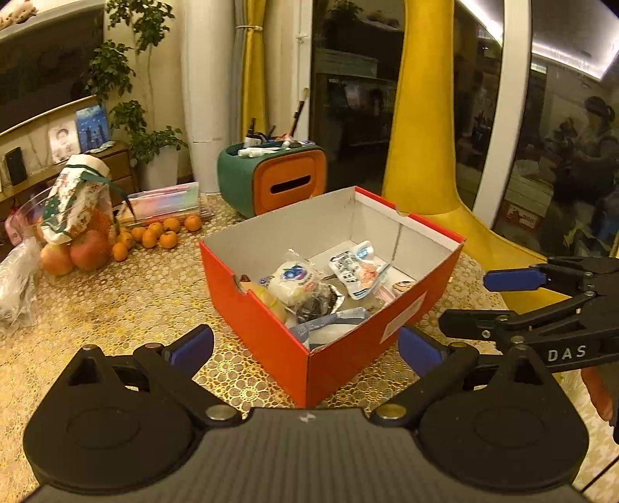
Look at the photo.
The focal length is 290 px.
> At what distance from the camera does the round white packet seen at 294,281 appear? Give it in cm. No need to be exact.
37
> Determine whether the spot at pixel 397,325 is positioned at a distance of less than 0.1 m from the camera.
No.
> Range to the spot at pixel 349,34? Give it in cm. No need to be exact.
153
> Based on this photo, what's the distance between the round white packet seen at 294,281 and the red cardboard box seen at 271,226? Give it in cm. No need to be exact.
8
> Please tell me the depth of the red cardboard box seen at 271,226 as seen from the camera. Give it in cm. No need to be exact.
40
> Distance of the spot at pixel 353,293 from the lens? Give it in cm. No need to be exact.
35
